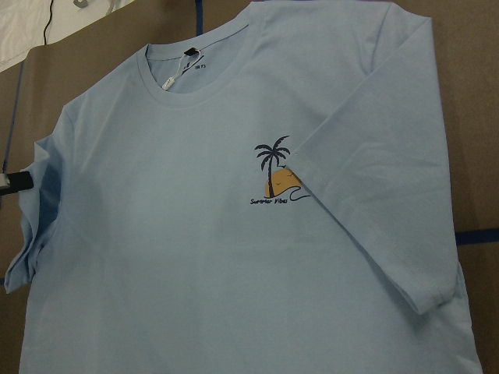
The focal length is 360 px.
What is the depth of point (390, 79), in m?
0.329
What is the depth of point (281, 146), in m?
0.366
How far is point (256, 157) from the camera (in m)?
0.376
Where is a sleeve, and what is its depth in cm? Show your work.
Location: (373, 163)
Endpoints: (295, 172), (446, 154)
Apparent span = sqrt((446 - 295)^2 + (172 - 154)^2) = 152 px
True span: about 12.9 cm
Distance from the camera = focal length * true span / apparent span = 360 * 12.9 / 152 = 30.6 cm
